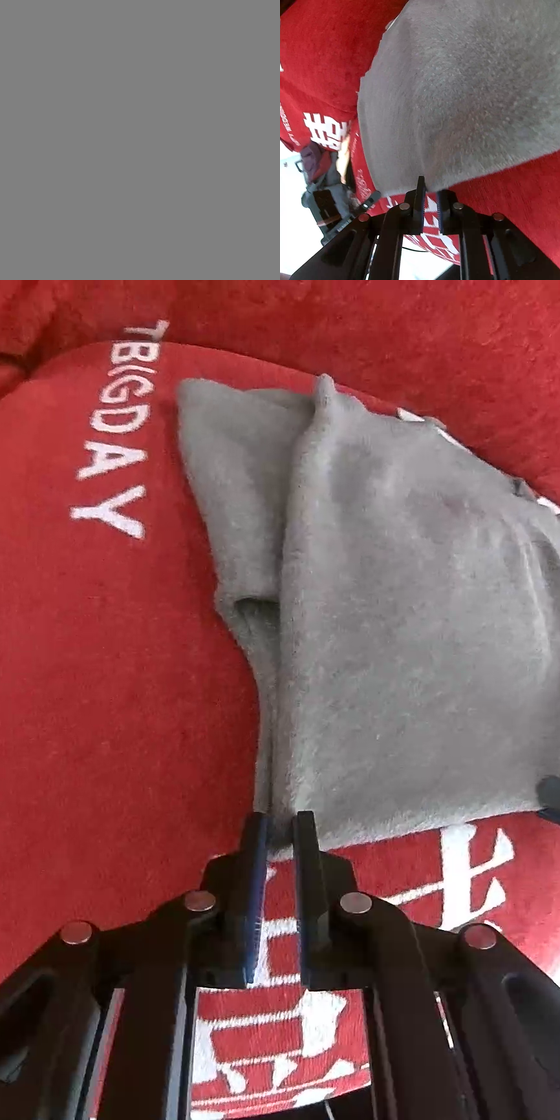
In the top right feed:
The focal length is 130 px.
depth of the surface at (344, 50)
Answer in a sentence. I'd estimate 21.1cm.
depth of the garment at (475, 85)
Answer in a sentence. I'd estimate 8.1cm.
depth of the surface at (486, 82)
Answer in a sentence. I'd estimate 7.5cm.
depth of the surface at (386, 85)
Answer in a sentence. I'd estimate 17.7cm.
